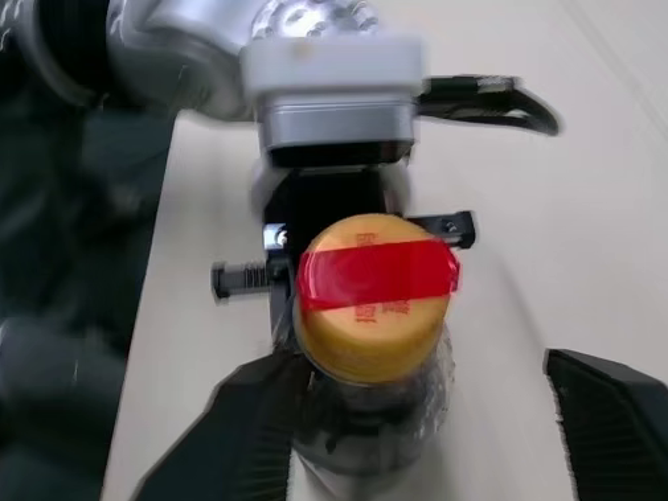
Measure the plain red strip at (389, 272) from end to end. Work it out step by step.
Real span ≈ 3.1 cm
Edges: (298, 283), (459, 264)
Apparent span = √((459 − 298)² + (283 − 264)²) = 162 px
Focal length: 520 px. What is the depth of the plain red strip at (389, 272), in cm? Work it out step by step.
Distance = focal length × real span / apparent span = 520 × 3.1 / 162 = 10.0 cm
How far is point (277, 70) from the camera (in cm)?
12.5
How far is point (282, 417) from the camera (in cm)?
8.9
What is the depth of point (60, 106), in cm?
27.9
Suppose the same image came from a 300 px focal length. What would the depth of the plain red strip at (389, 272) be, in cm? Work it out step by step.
Distance = focal length × real span / apparent span = 300 × 3.1 / 162 = 5.7 cm
